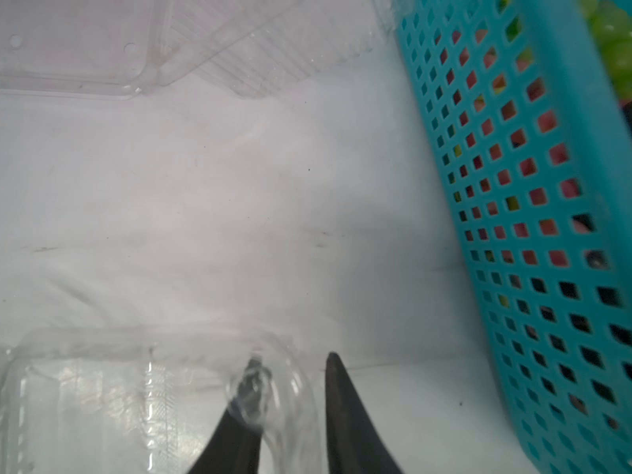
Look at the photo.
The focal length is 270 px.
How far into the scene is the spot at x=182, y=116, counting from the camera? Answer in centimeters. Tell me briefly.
I'd say 16.0 centimetres.
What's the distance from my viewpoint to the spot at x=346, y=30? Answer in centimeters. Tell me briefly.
It's 18.9 centimetres away.
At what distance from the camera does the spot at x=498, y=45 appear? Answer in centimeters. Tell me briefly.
About 11.2 centimetres from the camera.
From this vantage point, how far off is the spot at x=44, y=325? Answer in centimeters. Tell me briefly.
13.3 centimetres.
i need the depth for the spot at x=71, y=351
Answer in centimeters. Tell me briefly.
Maybe 13.5 centimetres.
